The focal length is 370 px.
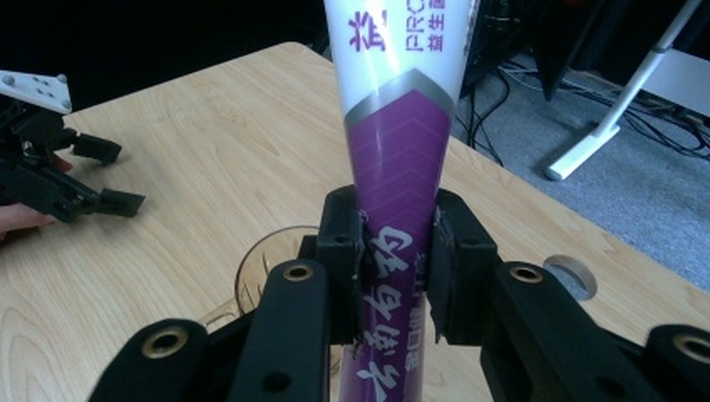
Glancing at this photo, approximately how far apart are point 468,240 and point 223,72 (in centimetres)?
56.8

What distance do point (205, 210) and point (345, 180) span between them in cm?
15.5

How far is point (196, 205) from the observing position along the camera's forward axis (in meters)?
0.383

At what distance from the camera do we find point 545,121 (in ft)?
5.094

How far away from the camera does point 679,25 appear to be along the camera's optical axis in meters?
1.133

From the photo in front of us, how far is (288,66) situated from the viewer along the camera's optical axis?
57.8 centimetres

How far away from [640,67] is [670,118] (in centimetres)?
51.1

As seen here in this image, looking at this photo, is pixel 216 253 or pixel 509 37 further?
pixel 509 37

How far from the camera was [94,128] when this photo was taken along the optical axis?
0.457m

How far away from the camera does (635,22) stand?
1588mm

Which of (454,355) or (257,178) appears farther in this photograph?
(257,178)

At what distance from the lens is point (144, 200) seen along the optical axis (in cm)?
38.3

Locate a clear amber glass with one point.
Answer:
(272,262)

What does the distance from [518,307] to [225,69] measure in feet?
1.951

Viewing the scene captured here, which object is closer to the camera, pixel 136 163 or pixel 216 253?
pixel 216 253

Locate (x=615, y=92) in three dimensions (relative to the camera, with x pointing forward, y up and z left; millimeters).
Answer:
(1701, 507, -1229)

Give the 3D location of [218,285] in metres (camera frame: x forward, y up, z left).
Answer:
(0.323, -0.076, 0.121)

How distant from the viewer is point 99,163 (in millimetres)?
417
